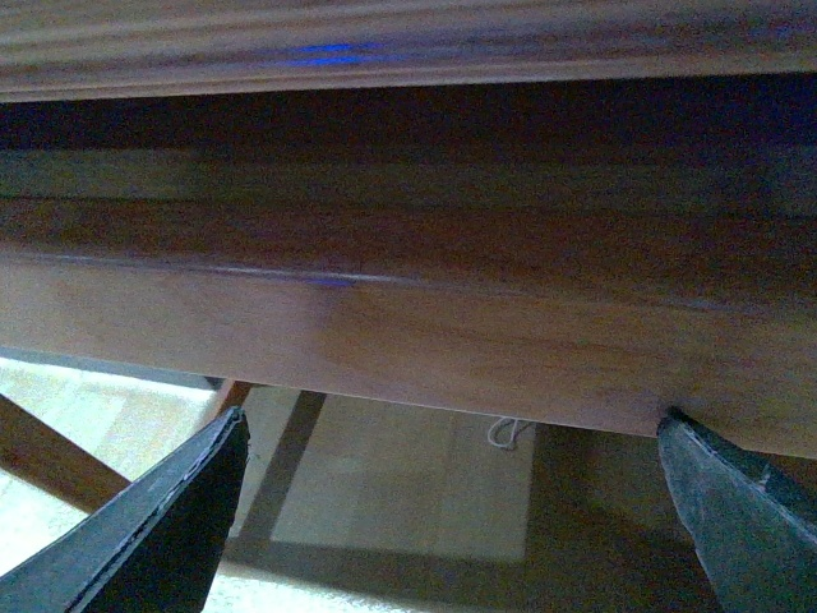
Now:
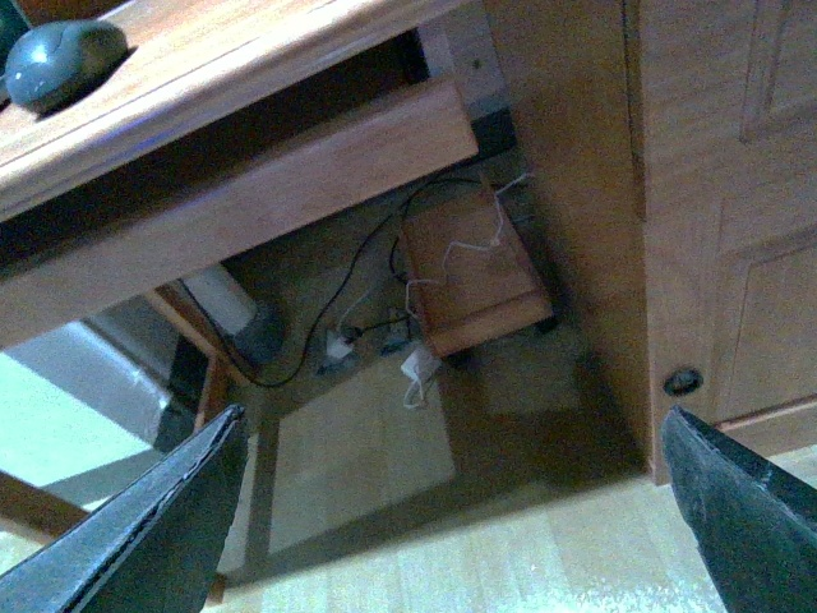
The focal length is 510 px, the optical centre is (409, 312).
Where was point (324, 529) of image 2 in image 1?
[343, 543]
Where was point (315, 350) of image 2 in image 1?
hidden
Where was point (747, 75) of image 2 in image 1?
out of view
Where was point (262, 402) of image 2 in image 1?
hidden
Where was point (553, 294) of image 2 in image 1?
hidden
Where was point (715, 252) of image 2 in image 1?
out of view
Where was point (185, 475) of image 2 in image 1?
on the gripper
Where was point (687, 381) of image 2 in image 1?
out of view
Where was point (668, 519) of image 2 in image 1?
out of view
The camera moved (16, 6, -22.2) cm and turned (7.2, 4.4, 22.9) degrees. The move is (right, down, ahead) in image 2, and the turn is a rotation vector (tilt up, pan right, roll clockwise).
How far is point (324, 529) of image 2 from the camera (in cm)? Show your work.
Match in image 1: (343, 543)
Lens distortion: small
With the camera's turn undone = (343, 543) rotated by (-7.2, -4.4, -22.9) degrees = (414, 642)
Parallax in y = 642 - 529 = 113 px
Pixels from centre = 642 - 312 = 330 px
Depth = (focal length * move down - pixels from centre * move ahead) / parallax = (510 * 6 - 330 * (-22.2)) / 113 = (3060 - (-7326)) / 113 = 10386 / 113 = 91.9 cm
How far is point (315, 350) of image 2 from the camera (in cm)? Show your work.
Match in image 1: hidden, so can't triangulate
Depth ≈ 124.5 cm
